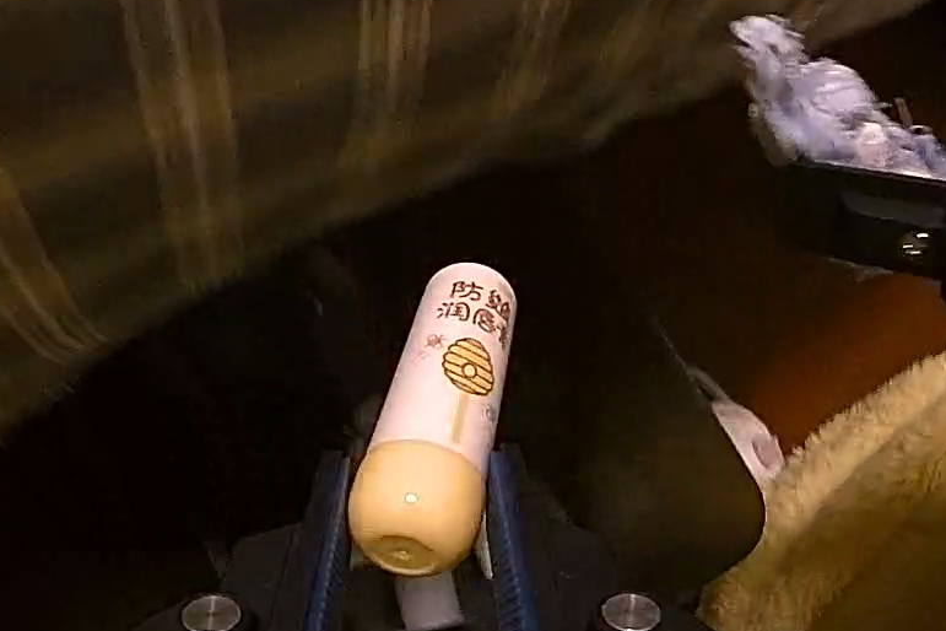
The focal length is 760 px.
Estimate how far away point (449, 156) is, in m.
0.205
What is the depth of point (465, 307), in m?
0.141
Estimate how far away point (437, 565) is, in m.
0.112
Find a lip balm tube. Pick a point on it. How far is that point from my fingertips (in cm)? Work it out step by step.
Where the fingertips would meet: pixel (423, 480), depth ≈ 13.1 cm
Lip balm tube: pixel (419, 485), depth ≈ 11.1 cm
Ahead = object depth - fingertip depth = 11.1 - 13.1 = -2.0 cm
Right of the fingertips ≈ -0.1 cm
Down from the fingertips ≈ -0.4 cm
Total distance = √(ahead² + right² + down²) = √((-2.0)² + (-0.1)² + (-0.4)²) = 2.0 cm
